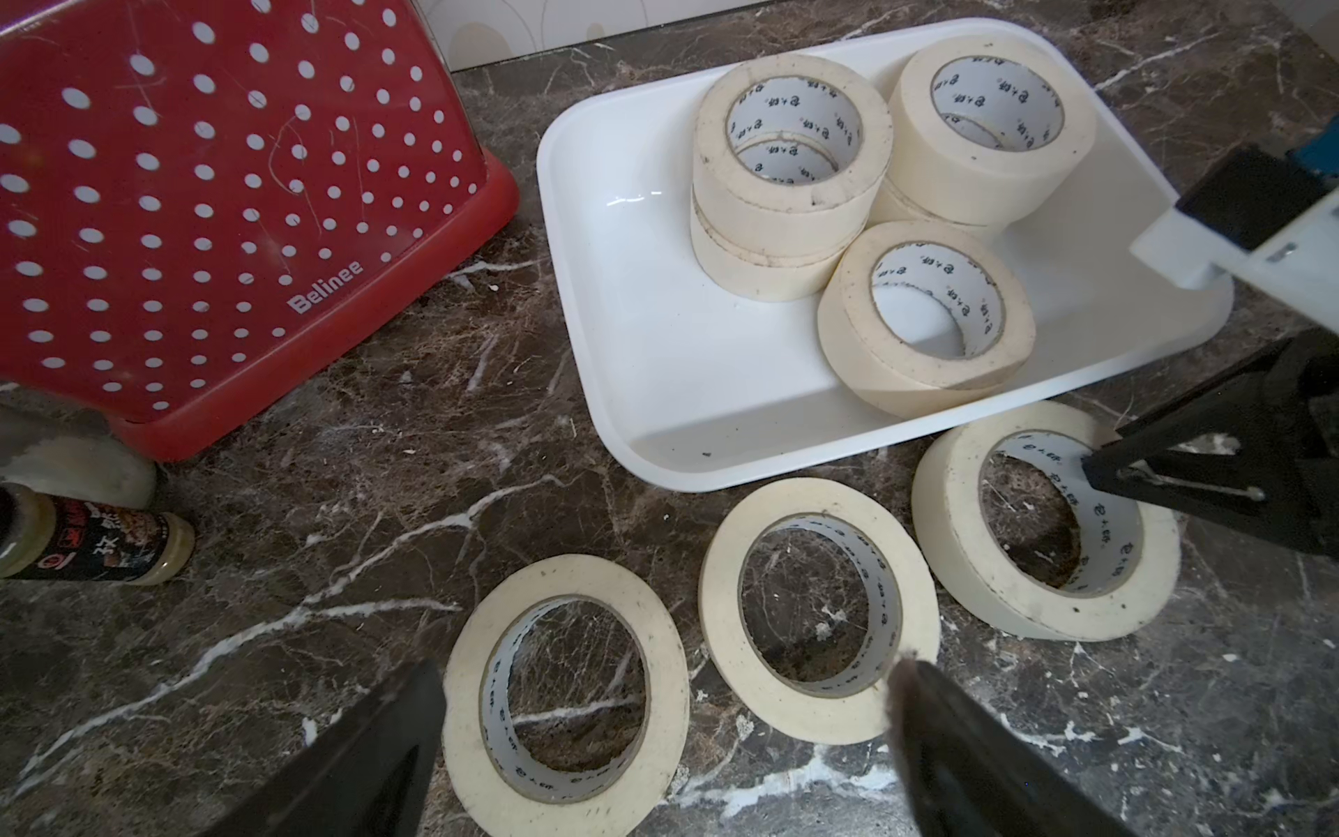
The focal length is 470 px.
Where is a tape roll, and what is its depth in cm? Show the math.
Pixel: (834, 710)
Edges: (748, 707), (885, 509)
Apparent span = sqrt((885 - 748)^2 + (707 - 509)^2) = 241 px
Physical span: about 11.4 cm
Depth = focal length * physical span / apparent span = 470 * 11.4 / 241 = 22.2 cm
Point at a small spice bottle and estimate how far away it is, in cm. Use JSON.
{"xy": [109, 536], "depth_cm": 23.5}
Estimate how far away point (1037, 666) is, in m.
0.25
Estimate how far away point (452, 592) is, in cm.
26.8
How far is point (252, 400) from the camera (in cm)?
28.5
